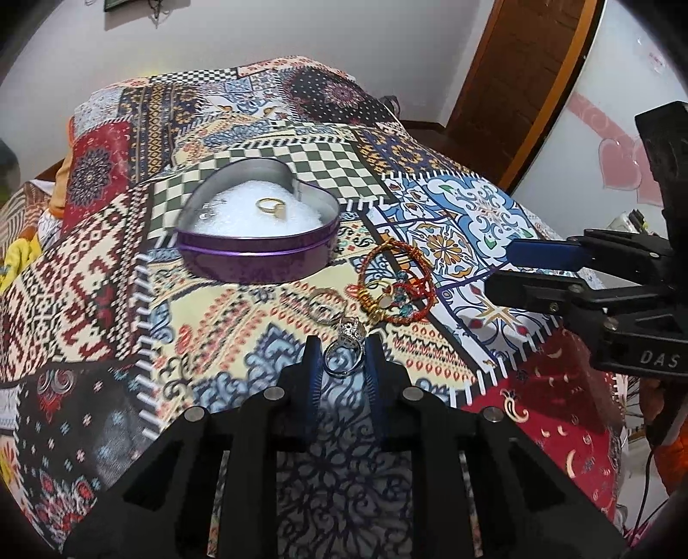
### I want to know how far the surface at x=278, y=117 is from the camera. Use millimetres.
444 millimetres.

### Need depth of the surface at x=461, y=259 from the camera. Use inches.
Around 7.7 inches.

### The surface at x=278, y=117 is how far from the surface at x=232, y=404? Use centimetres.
roughly 51.4 centimetres

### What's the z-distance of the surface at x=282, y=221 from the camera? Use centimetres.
Its depth is about 15.8 centimetres.

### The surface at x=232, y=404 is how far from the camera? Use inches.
The depth is 4.0 inches.

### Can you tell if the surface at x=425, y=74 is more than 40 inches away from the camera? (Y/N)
Y

